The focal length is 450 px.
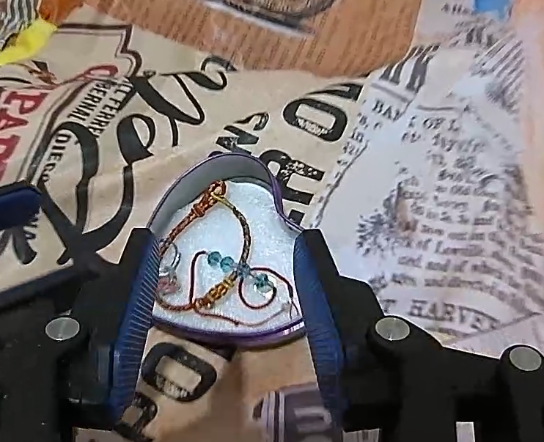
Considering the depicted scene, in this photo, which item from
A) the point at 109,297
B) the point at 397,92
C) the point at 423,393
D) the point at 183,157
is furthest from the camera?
the point at 397,92

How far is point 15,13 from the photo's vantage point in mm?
712

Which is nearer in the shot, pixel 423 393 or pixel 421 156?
pixel 423 393

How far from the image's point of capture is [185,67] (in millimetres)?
409

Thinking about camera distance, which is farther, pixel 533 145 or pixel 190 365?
pixel 533 145

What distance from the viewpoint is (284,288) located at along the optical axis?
0.221m

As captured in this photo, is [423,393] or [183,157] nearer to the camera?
[423,393]

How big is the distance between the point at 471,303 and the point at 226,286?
12.1 centimetres

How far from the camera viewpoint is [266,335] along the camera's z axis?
0.211 metres

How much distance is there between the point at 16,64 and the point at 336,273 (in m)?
0.394

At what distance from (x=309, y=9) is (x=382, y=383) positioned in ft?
1.400

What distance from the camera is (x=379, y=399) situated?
0.248 feet

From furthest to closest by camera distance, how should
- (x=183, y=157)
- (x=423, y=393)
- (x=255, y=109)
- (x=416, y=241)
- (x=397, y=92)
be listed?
(x=255, y=109) → (x=397, y=92) → (x=183, y=157) → (x=416, y=241) → (x=423, y=393)

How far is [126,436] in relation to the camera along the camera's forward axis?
0.664ft

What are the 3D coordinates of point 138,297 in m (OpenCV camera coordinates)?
(-0.029, 0.018, 0.096)

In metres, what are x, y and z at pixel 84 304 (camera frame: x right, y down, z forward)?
(-0.039, 0.019, 0.090)

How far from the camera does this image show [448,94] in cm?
29.5

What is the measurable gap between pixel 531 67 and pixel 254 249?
10.67 inches

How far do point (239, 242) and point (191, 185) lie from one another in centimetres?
4.1

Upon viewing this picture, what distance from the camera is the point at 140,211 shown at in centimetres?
26.7

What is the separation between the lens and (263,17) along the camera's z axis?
1.370 feet

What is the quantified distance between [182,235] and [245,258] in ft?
0.122

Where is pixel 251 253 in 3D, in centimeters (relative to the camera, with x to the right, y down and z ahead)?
(-1.0, 1.7, 22.9)
